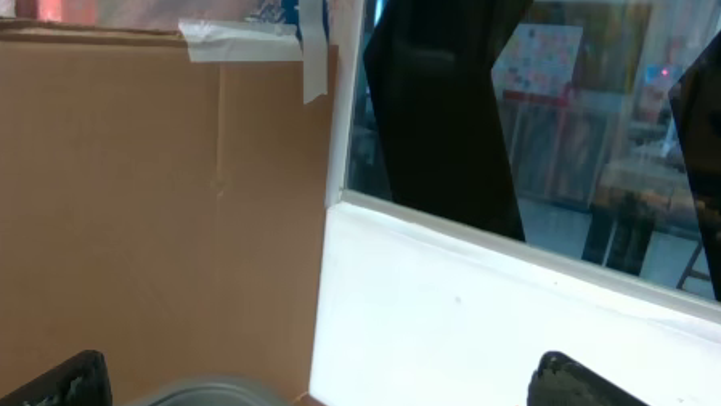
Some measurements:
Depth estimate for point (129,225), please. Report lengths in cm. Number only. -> 54.8
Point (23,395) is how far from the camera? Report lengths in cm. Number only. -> 7.3
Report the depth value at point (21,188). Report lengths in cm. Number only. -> 44.6
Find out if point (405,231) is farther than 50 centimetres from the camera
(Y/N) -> Y
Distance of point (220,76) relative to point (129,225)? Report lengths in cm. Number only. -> 20.0
